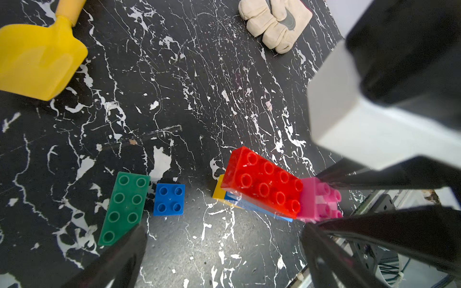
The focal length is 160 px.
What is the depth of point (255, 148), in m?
0.268
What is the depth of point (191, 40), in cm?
26.4
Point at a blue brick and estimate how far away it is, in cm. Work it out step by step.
Position in the image: (168, 204)
Endpoints: (154, 199), (184, 200)
Size in pixels = sqrt((184 - 154)**2 + (200 - 199)**2) = 30 px
Real size ~ 3.1 cm
Distance from the camera = focal length * real size / size in pixels = 160 * 3.1 / 30 = 16.5 cm
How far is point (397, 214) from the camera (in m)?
0.086
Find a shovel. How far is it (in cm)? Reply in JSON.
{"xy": [42, 54], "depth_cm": 17.1}
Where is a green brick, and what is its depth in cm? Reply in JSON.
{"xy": [124, 214], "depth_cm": 15.7}
